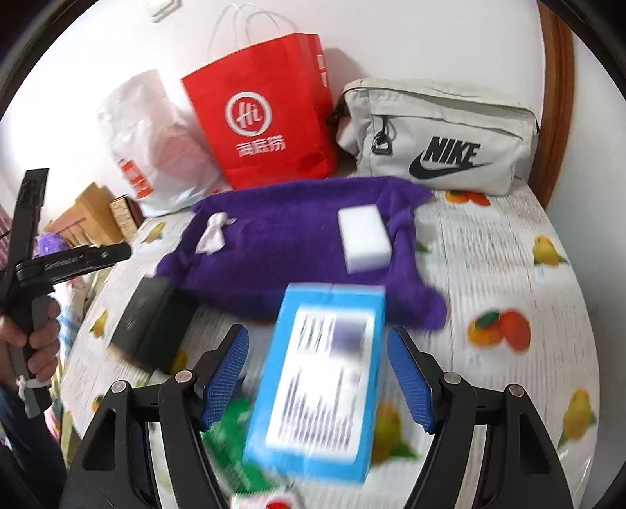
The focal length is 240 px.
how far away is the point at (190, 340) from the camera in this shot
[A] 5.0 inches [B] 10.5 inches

B

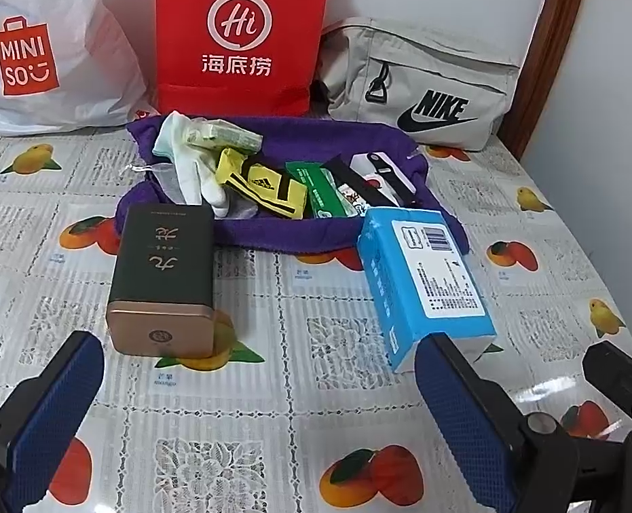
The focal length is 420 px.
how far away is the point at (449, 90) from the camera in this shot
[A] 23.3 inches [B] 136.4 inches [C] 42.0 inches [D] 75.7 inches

A

